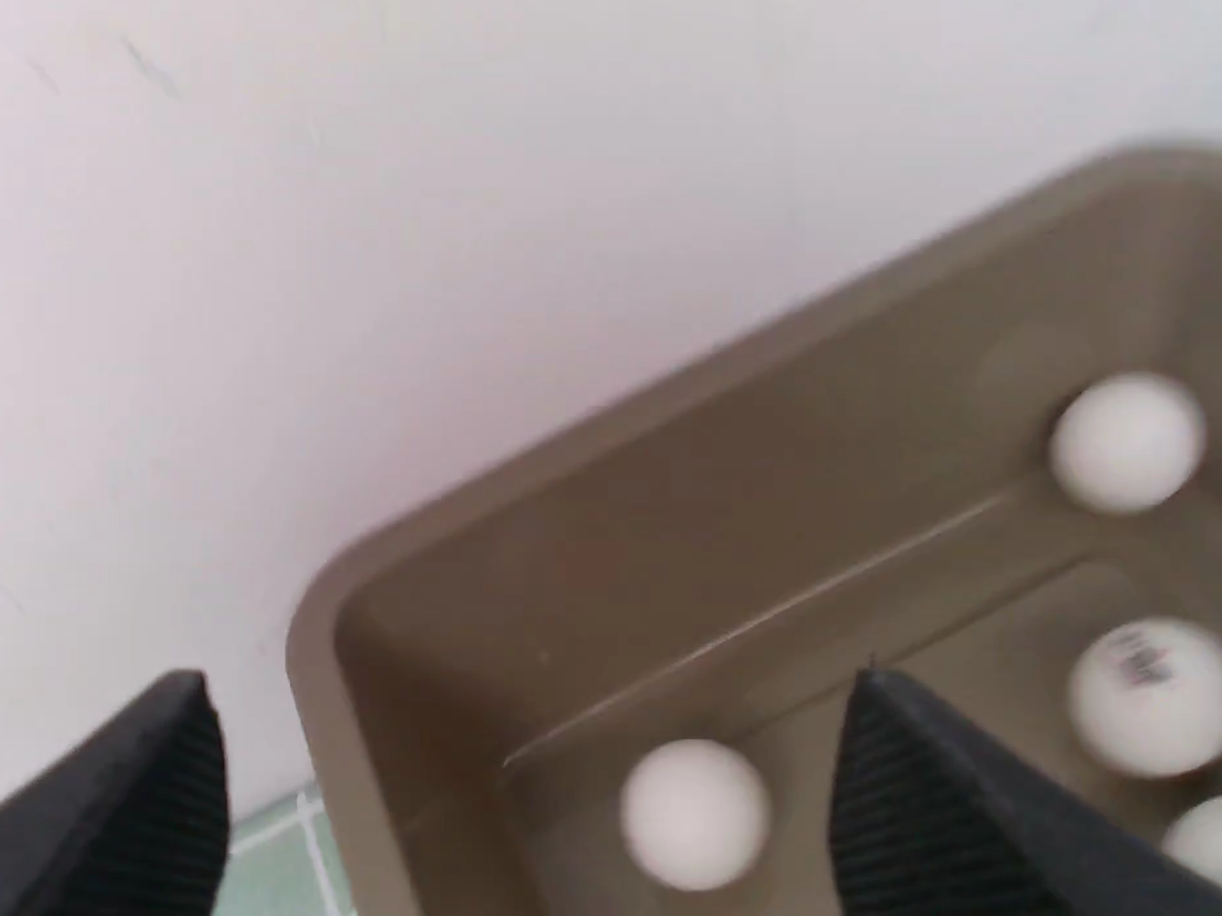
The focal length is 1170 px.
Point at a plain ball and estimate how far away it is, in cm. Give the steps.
Position in the image: (696, 796)
Edges: (621, 815), (769, 815)
Size in pixels = 769 − 621 = 148 px
Physical size ≈ 4.1 cm
Distance = focal length × physical size / size in pixels = 1170 × 4.1 / 148 = 32.4 cm
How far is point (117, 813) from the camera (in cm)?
8.7
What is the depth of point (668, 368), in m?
0.323
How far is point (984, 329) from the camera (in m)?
0.330
